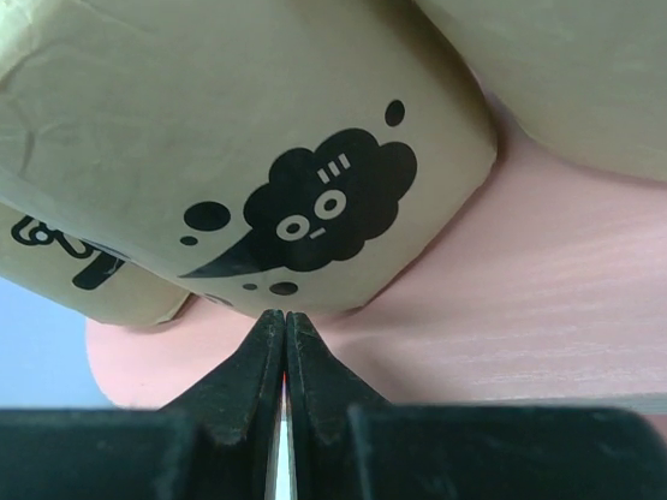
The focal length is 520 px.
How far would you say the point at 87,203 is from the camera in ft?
0.344

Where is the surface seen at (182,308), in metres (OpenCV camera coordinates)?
(-0.063, 0.024, 0.213)

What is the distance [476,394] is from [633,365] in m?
0.033

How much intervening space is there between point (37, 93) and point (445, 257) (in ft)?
0.345

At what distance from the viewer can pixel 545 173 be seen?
0.455 ft

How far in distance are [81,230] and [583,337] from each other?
0.114 meters

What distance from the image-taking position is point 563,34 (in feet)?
0.288

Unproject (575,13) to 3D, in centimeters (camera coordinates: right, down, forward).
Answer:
(3.7, -3.6, 8.3)

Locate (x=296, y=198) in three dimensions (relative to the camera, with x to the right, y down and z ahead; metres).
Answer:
(-0.008, -0.011, 0.117)

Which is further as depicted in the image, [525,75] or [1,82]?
[525,75]

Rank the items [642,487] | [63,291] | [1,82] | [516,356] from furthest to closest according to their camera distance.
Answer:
[63,291] → [516,356] → [1,82] → [642,487]

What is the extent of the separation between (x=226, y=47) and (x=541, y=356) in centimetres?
9.3

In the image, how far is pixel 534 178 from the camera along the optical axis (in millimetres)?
140

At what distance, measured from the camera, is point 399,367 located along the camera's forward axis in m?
0.141

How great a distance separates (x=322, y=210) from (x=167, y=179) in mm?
36

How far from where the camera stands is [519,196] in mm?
140

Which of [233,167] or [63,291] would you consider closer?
[233,167]

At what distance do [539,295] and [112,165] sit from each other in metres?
0.099

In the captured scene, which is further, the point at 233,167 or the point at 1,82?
the point at 233,167

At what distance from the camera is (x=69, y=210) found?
0.106m

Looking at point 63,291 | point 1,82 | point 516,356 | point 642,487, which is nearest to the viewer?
point 642,487

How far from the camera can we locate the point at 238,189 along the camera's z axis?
0.110 m

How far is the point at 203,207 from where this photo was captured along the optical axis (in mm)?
111
